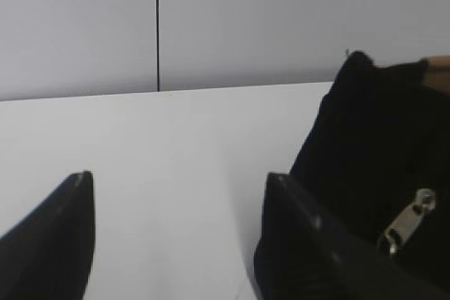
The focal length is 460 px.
The zipper — depth?
0.19 m
Could you tell me the side and height adjustment to line the gripper up with the zipper?
right by 0.10 m; down by 0.05 m
